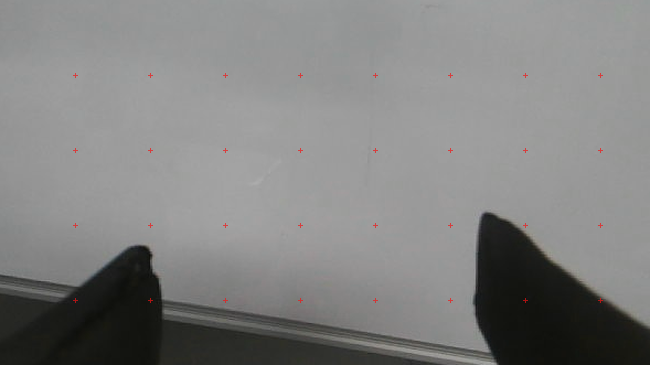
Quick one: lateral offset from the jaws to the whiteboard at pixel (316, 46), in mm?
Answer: left by 2 millimeters
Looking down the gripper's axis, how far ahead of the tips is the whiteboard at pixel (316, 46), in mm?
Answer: 205 millimeters
